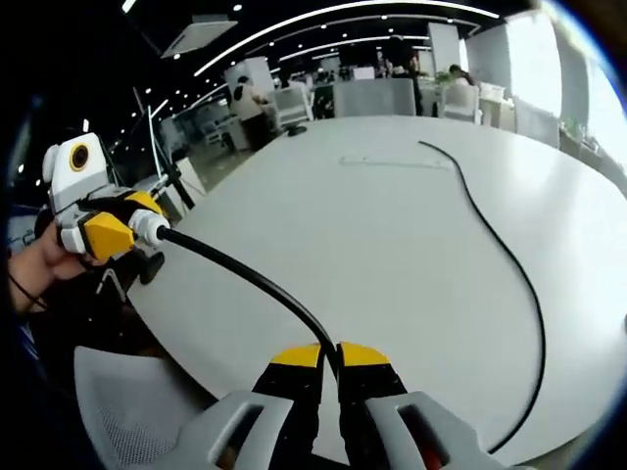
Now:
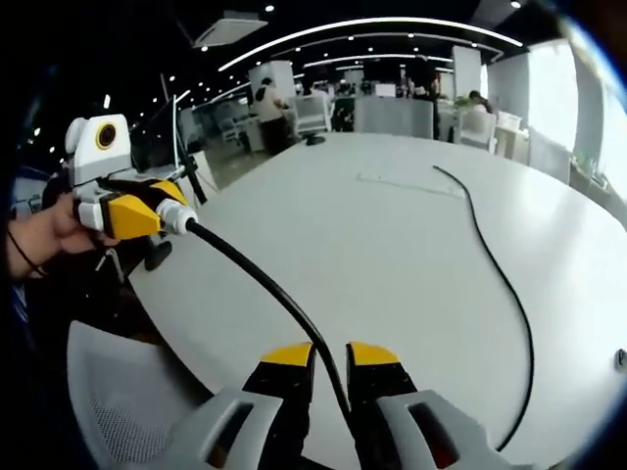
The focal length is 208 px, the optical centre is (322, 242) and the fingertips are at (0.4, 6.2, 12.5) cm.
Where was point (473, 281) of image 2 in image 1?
[471, 252]
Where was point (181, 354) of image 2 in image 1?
[184, 364]
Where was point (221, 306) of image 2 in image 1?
[218, 310]
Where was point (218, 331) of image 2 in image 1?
[218, 335]
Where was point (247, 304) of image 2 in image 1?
[243, 304]
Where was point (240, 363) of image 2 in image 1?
[245, 366]
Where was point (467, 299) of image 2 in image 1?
[467, 271]
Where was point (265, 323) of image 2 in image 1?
[265, 322]
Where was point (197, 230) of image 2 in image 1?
[172, 236]
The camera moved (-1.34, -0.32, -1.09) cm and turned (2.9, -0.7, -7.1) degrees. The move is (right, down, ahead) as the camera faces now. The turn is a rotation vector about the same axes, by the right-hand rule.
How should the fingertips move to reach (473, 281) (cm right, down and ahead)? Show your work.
In image 1: (471, 252)
Lens distortion: too large to triangulate
Estimated depth ≈ 25.8 cm
Right of the camera ≈ 23.6 cm
Down from the camera ≈ 6.1 cm
Offset = (right, down, depth) - fingertips = (23.6, 6.1, 25.8) - (0.4, 6.2, 12.5) = (23.2, -0.1, 13.3) cm
If I closed now, would that point be between the fingertips? no
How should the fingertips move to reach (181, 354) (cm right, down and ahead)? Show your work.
In image 1: (184, 364)
Lens distortion: too large to triangulate
Estimated depth ≈ 22.6 cm
Right of the camera ≈ -21.4 cm
Down from the camera ≈ 17.1 cm
Offset = (right, down, depth) - fingertips = (-21.4, 17.1, 22.6) - (0.4, 6.2, 12.5) = (-21.8, 10.9, 10.1) cm
If I closed now, would that point be between the fingertips? no
